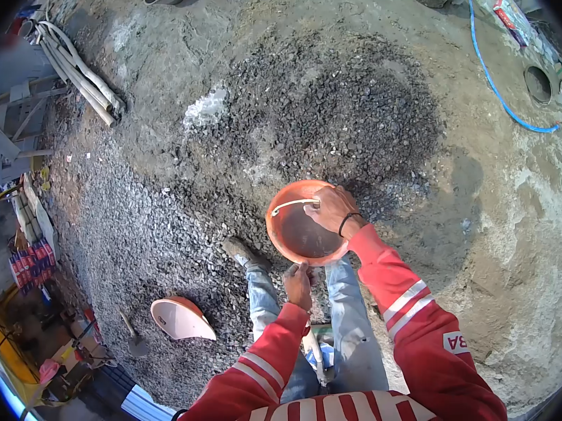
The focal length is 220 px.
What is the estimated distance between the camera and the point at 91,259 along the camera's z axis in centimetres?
153.2

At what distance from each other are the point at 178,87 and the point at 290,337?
1270 mm

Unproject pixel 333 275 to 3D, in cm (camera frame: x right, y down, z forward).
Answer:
(21.1, 26.1, 82.4)

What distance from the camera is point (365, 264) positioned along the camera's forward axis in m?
0.34

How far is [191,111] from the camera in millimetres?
1016

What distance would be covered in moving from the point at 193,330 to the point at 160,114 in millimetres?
1476

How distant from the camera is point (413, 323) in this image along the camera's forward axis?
0.26m

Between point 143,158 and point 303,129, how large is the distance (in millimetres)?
1023

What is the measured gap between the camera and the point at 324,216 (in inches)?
15.79

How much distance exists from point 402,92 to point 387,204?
1.734 feet

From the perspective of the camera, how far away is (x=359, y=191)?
0.91 meters

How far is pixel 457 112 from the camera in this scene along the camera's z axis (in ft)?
2.61

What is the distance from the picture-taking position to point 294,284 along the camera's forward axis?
1.605 feet

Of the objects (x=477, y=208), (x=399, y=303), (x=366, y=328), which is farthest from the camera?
(x=477, y=208)

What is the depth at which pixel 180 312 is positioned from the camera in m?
1.27

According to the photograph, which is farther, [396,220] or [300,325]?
[396,220]

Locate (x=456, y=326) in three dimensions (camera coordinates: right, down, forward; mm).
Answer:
(274, 180, 215)

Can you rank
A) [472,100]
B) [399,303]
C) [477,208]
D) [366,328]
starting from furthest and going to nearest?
[477,208] → [472,100] → [366,328] → [399,303]

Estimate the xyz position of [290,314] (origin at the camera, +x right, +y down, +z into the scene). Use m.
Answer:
(0.021, 0.225, 0.429)

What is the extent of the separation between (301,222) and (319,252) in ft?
0.40

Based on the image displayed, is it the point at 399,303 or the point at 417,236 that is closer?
the point at 399,303

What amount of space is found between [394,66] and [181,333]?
2152 mm

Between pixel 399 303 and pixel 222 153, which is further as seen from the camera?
pixel 222 153
